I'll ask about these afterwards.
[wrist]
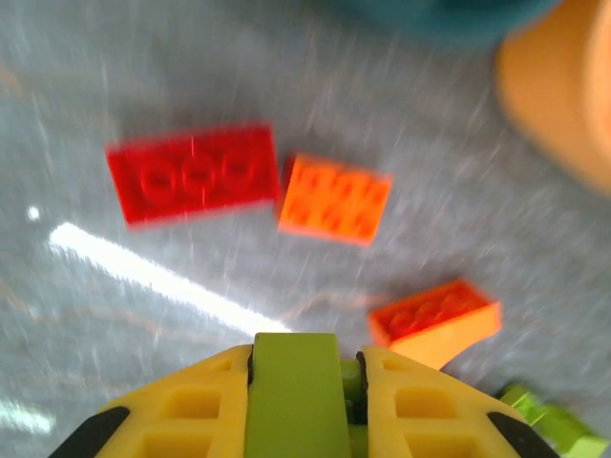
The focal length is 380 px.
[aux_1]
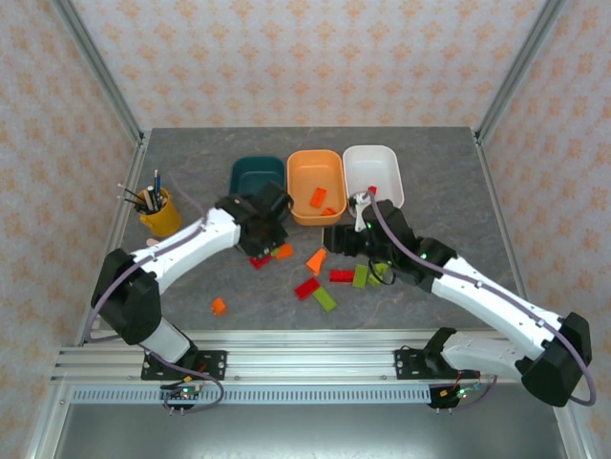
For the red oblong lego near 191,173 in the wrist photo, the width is 3.2cm.
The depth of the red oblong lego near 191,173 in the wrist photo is 15.2cm.
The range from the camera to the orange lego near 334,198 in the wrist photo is 17.1cm.
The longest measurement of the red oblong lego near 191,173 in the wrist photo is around 6.4cm.
